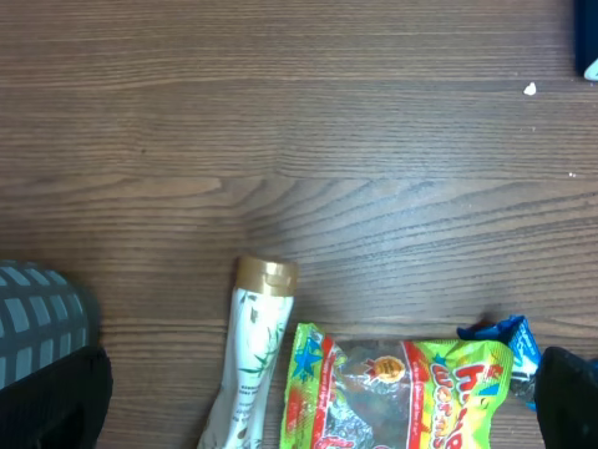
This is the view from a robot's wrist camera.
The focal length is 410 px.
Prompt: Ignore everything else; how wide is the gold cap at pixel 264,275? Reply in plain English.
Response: It's about 1.0 inches across.

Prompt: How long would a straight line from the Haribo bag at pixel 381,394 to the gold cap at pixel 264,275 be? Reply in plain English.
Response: I'd say 5.0 inches.

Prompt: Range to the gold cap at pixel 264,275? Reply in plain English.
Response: The depth is 11.9 inches.

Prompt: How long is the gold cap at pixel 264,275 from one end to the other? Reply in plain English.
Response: Somewhere around 1.8 inches.

